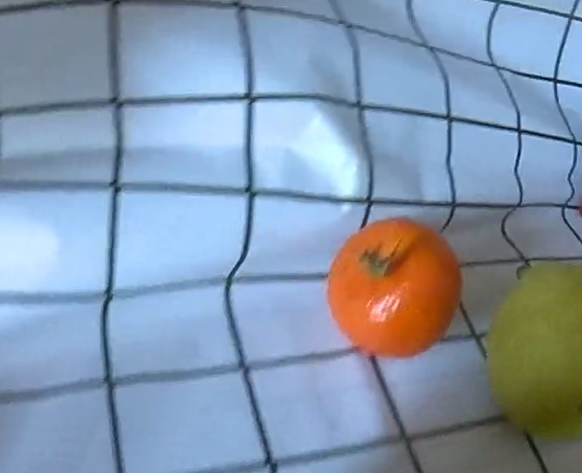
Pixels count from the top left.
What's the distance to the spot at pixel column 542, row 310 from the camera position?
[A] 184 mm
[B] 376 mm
[A]
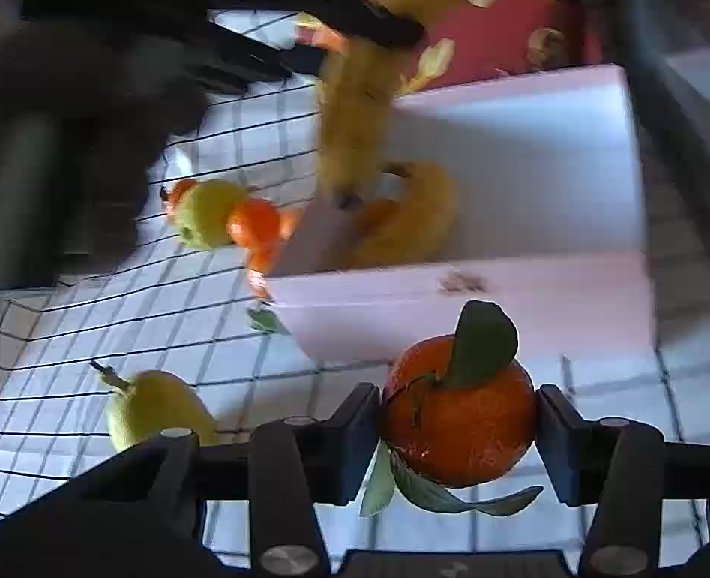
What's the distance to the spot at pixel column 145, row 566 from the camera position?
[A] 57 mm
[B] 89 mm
[A]
